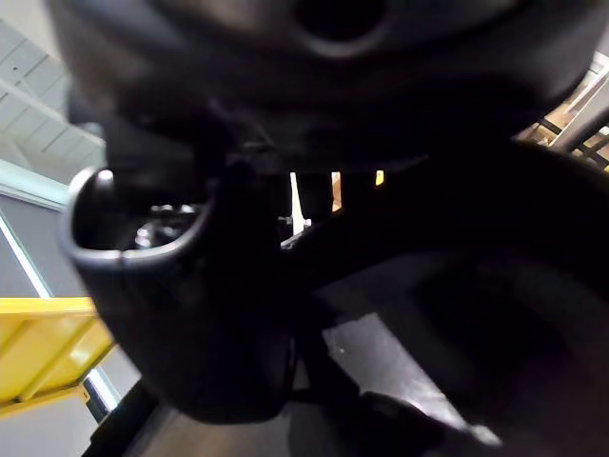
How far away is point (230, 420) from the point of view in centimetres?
7.1

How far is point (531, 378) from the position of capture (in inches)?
2.55

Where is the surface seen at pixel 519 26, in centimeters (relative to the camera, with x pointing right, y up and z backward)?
(3.4, 3.4, -4.6)

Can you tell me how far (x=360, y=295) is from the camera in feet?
0.249

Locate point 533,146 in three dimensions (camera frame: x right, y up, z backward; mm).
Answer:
(47, 18, -61)

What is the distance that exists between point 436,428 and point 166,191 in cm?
8.3

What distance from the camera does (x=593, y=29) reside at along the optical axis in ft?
0.162

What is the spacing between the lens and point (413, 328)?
0.075 meters

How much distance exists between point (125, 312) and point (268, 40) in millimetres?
55

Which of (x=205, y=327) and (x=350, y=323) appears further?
(x=350, y=323)

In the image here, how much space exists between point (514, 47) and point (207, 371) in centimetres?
8.5

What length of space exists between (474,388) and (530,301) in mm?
25

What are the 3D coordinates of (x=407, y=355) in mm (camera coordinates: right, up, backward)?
(25, -31, -74)

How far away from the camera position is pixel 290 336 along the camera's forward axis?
0.075 meters

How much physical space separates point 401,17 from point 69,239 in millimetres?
76

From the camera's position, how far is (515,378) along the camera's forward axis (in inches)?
2.66

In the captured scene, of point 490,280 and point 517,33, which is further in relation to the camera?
point 490,280

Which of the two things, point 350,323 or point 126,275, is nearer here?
point 126,275

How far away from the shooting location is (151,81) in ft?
0.161

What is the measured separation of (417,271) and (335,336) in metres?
0.029

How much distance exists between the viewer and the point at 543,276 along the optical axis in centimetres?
6.5
